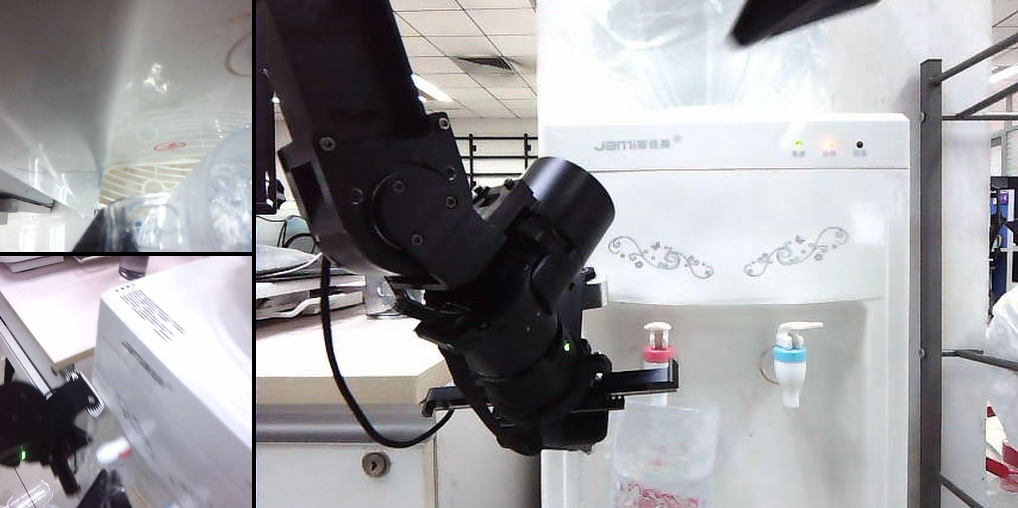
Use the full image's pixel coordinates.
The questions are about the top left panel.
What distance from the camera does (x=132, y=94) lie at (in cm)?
9.7

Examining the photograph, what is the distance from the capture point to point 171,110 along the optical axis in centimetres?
11.1

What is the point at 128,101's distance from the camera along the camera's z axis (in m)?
0.10

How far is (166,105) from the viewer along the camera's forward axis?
107 millimetres

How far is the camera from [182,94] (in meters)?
0.10

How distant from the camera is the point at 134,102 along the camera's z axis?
102 millimetres

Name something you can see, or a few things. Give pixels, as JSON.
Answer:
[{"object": "drip tray grid", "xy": [169, 174]}, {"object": "mug", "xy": [232, 199]}]

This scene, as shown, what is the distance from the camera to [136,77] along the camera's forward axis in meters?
0.09

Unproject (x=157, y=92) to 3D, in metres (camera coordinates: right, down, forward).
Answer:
(0.013, -0.014, 0.099)

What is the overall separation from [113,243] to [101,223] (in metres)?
0.01

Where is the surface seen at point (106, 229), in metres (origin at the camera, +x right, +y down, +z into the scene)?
(-0.007, 0.037, 0.085)

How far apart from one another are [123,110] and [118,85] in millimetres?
17

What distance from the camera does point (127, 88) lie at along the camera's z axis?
0.307 feet
